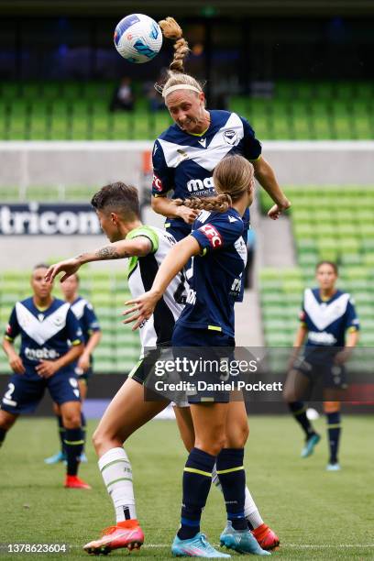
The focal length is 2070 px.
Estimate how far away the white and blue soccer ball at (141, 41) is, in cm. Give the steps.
Edges: (138, 13), (138, 63)
Physical span: about 30.1 cm
Span in the image = 63 - 13 = 50 px
Distance = focal length * physical span / span in the image = 2070 * 30.1 / 50 = 1246.1 cm
